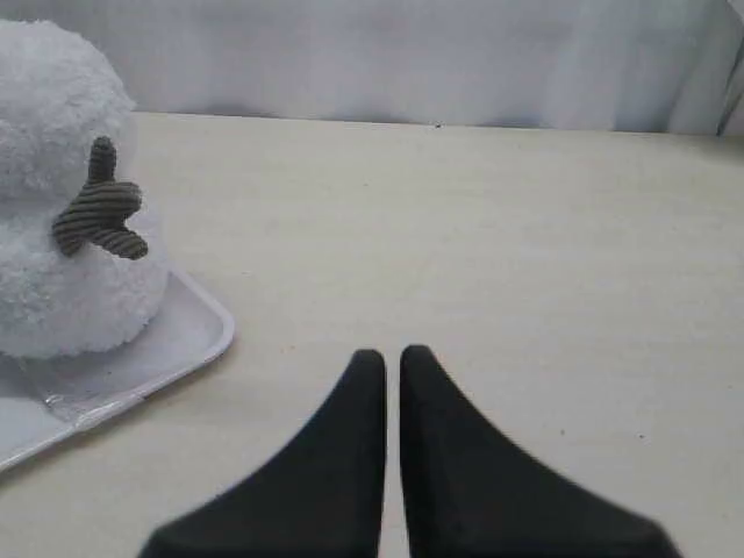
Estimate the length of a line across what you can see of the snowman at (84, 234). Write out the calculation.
Physical size: about 16.4 cm
Edge pixels: (84, 40), (84, 351)
Apparent size = 351 - 40 = 311 px
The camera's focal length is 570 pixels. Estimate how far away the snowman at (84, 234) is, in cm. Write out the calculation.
Distance from the camera = focal length * physical size / apparent size = 570 * 16.4 / 311 = 30.1 cm
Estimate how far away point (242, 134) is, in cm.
63.4
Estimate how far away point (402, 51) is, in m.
0.667
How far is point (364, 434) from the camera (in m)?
0.080
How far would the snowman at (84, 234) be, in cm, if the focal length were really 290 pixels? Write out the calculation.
Distance from the camera = focal length * physical size / apparent size = 290 * 16.4 / 311 = 15.3 cm
